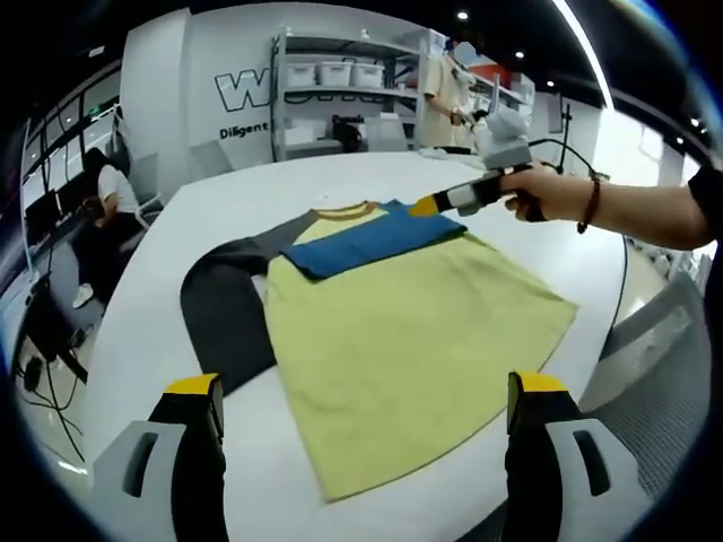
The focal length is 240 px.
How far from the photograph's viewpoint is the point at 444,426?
0.499 feet

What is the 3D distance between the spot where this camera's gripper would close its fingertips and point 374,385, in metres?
0.075

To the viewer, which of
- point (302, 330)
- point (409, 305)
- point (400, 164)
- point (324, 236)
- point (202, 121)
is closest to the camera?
point (302, 330)

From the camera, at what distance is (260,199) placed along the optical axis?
21.33 inches

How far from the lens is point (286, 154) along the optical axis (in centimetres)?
182.1

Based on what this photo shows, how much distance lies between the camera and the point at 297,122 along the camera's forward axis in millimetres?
1901

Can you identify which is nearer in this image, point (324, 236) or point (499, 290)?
point (499, 290)

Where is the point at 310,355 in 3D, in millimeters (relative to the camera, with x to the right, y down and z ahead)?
(-51, 76, 204)

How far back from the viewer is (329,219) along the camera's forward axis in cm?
42.9

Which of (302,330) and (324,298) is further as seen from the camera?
(324,298)

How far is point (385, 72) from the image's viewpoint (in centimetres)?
224.2

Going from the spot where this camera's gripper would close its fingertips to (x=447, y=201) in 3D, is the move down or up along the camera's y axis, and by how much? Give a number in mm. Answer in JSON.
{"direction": "up", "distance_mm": 144}

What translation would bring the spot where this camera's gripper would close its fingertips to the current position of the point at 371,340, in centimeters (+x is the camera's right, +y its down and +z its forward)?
(0.7, 1.6, 9.7)

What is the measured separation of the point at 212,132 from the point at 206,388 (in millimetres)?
2674

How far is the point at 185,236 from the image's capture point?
39.3cm

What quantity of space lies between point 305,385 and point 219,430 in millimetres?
113

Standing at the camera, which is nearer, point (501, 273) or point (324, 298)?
point (324, 298)

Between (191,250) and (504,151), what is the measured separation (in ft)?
1.713

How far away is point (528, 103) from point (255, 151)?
190.25 inches

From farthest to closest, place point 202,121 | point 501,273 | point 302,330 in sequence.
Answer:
point 202,121, point 501,273, point 302,330

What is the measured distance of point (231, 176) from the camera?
0.797m

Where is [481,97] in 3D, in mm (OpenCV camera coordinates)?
(1668, -2512, 2503)

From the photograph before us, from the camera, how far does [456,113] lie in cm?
109.9

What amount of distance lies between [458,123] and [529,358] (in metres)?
1.402

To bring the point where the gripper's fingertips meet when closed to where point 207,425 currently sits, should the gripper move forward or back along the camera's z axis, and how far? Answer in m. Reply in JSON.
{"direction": "back", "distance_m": 0.064}

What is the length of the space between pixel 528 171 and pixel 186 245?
0.574 meters

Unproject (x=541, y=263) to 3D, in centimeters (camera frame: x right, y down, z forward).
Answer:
(31.3, -1.3, 34.6)
